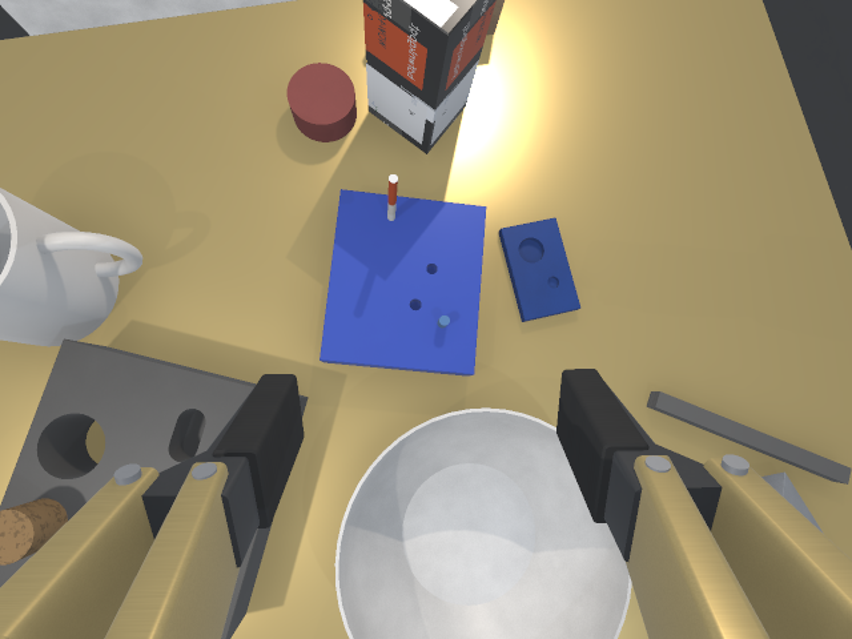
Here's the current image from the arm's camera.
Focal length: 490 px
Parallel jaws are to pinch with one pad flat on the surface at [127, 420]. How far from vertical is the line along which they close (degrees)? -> 0
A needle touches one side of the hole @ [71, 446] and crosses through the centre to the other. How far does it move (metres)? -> 0.038
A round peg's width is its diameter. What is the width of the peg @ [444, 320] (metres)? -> 0.007
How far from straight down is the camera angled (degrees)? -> 10
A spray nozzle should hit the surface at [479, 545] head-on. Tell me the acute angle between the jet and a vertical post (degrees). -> 0
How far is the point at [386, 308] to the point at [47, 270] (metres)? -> 0.198
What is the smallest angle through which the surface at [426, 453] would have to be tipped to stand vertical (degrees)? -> 42
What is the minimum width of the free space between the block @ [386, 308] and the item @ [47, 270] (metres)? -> 0.119
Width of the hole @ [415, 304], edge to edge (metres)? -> 0.008
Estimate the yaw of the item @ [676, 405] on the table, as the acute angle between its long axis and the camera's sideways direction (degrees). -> 21
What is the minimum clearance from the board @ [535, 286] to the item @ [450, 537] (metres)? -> 0.081
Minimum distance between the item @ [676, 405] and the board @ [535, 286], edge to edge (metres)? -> 0.083
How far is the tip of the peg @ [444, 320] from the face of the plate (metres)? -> 0.012
